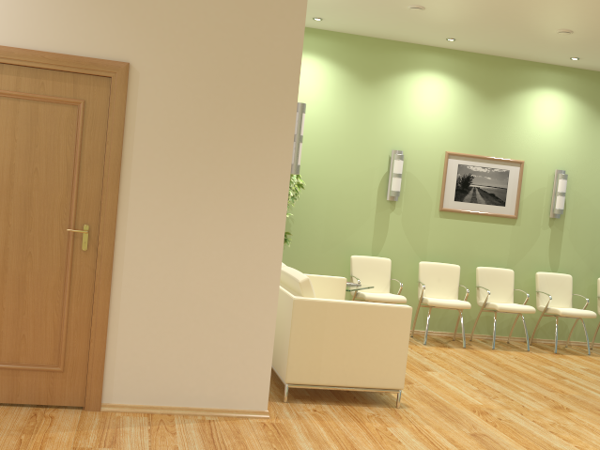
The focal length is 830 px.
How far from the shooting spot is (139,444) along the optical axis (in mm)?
4504

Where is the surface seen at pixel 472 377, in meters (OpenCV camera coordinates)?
(1.56, 1.37, 7.41)

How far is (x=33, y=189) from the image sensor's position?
5.00 m

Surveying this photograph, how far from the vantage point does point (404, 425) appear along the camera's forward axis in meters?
5.47

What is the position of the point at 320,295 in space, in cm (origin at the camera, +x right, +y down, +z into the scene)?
(19, 66, 779)

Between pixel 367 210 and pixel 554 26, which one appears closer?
pixel 554 26

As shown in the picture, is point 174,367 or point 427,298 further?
point 427,298

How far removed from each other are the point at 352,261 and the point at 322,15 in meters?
2.68

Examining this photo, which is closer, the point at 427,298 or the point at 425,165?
the point at 427,298

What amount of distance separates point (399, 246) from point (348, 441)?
4.93 metres

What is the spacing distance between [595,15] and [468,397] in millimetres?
3675

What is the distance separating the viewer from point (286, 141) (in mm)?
5263

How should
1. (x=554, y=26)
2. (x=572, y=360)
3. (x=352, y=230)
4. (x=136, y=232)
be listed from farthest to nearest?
(x=352, y=230) > (x=572, y=360) > (x=554, y=26) > (x=136, y=232)

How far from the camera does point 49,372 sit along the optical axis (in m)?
5.06

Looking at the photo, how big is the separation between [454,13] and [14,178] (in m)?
4.75

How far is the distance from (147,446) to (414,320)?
17.8 feet

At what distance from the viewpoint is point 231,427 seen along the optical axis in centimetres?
501

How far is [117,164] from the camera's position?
5.06 m

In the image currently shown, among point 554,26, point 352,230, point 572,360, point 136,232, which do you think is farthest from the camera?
point 352,230

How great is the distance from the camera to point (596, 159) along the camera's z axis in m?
10.1

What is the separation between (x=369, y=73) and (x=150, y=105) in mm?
4864

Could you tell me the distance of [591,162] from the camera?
1011 centimetres

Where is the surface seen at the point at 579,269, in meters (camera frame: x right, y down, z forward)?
(3.45, 0.54, 10.14)
